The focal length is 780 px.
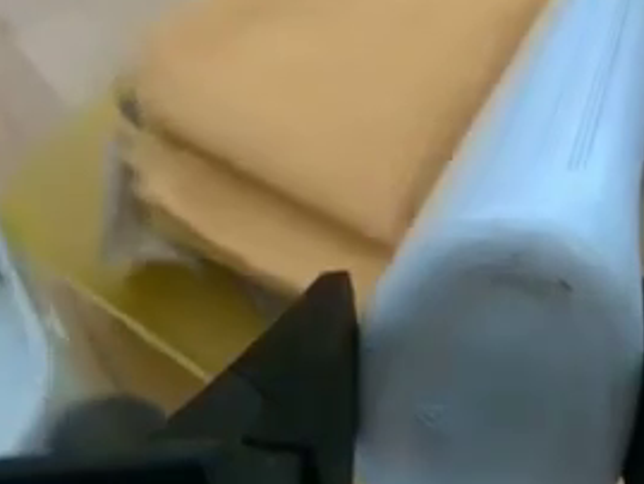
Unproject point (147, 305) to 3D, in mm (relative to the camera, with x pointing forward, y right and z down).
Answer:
(298, -63, 23)

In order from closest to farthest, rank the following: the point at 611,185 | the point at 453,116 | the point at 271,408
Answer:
the point at 271,408
the point at 611,185
the point at 453,116

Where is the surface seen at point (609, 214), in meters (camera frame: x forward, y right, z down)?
(0.085, 0.033, -0.003)

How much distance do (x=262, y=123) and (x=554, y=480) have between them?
0.18 m

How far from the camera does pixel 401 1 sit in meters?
0.25

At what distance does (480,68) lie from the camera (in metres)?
0.23

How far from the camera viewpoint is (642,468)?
0.08 m

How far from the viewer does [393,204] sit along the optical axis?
22.0 centimetres

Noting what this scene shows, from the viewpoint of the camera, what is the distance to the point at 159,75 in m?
0.27

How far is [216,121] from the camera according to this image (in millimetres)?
253

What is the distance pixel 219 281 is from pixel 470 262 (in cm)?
21.9

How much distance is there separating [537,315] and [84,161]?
295mm

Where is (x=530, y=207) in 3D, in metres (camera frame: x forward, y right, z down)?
(0.082, 0.023, -0.004)

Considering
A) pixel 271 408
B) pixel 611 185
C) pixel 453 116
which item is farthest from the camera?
pixel 453 116

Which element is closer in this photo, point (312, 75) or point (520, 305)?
point (520, 305)

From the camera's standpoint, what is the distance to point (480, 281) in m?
0.08

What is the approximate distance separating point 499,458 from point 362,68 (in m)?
0.18

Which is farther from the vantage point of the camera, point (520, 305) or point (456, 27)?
point (456, 27)

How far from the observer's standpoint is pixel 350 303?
96 mm

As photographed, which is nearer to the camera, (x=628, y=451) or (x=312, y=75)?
(x=628, y=451)

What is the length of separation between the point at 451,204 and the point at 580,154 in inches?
0.74

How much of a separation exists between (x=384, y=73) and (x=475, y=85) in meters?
0.03

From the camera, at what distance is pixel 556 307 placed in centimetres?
7.9
